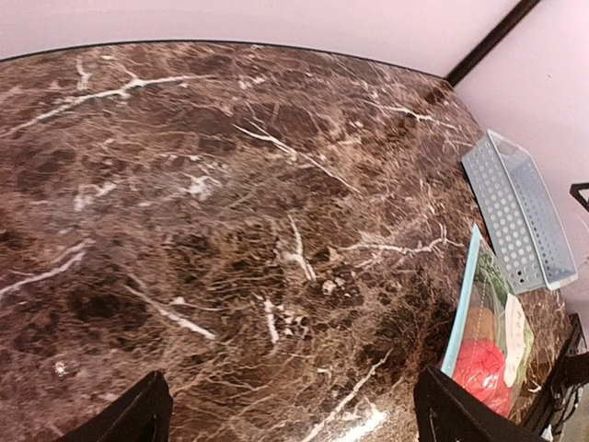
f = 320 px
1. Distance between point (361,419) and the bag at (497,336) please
The Euclidean distance from point (361,419) to the bag at (497,336) measures 6.2 inches.
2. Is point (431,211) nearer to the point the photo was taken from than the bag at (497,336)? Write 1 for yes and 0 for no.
0
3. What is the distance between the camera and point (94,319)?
Looking through the camera, point (94,319) is about 8.3 inches away.
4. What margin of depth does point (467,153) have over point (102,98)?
The distance from the camera to point (467,153) minus the distance to point (102,98) comes out to 10.3 inches.
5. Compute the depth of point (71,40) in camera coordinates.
The depth of point (71,40) is 12.4 inches.
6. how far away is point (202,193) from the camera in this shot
The camera sees point (202,193) at a depth of 11.6 inches.
